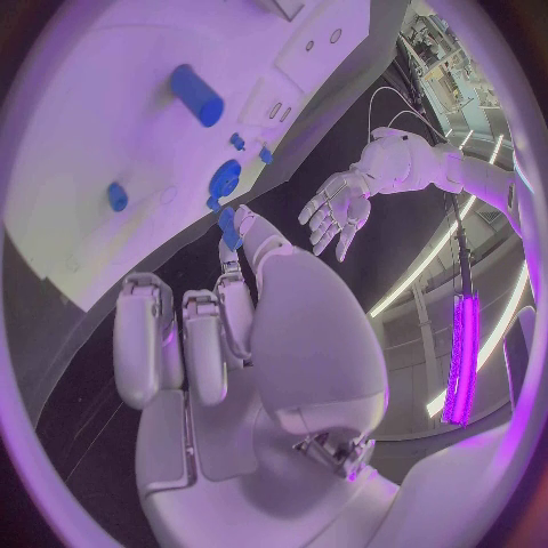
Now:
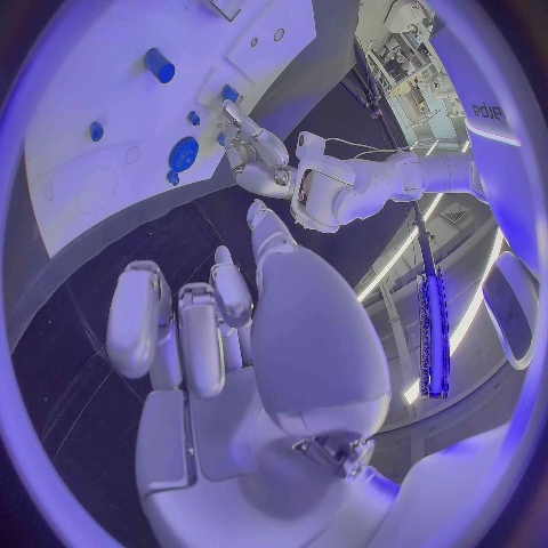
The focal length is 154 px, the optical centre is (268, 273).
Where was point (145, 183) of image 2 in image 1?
[184, 215]
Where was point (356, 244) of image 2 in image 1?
[392, 247]
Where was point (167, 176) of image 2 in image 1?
[207, 203]
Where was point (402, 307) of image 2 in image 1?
[433, 310]
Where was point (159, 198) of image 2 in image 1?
[198, 223]
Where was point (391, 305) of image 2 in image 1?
[422, 307]
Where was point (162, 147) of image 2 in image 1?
[202, 178]
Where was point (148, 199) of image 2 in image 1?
[187, 227]
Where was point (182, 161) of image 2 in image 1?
[224, 188]
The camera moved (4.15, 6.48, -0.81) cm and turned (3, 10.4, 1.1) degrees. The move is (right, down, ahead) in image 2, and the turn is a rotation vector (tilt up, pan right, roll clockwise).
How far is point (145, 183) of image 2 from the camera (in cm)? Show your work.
In image 1: (184, 215)
Lens distortion: too large to triangulate
Depth ≈ 19.4 cm
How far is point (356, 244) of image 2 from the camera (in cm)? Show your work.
In image 1: (392, 247)
Lens distortion: too large to triangulate
Depth ≈ 108.8 cm
